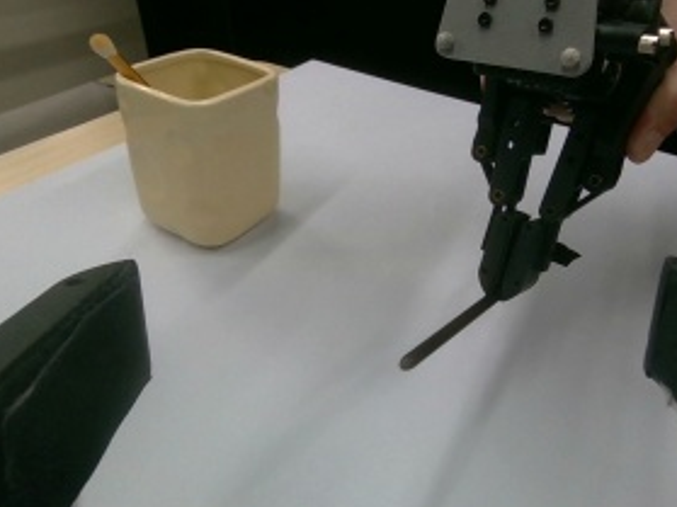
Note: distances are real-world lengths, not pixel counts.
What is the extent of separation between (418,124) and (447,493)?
0.398m

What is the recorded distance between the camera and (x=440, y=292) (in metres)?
0.348

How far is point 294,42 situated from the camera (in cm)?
126.9

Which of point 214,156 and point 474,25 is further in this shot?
point 214,156

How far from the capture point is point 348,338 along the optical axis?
1.026 feet

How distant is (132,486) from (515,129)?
234 millimetres

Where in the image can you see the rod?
(450,331)

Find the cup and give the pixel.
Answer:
[197,149]

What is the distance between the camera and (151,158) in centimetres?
33.3

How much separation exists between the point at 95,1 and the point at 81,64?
0.188m

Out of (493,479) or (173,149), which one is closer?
(493,479)

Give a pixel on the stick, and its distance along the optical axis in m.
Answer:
(117, 59), 0.313 m

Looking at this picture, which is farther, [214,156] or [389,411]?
[214,156]

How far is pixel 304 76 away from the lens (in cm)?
64.3

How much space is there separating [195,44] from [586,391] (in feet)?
4.551

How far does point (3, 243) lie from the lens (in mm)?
361

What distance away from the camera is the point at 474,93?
1006mm

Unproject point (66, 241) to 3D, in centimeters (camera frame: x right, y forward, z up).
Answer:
(-19.0, 36.7, 0.9)

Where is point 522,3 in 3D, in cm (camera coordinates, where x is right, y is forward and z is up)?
(6.1, 16.9, 8.2)

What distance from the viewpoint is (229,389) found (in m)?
0.279
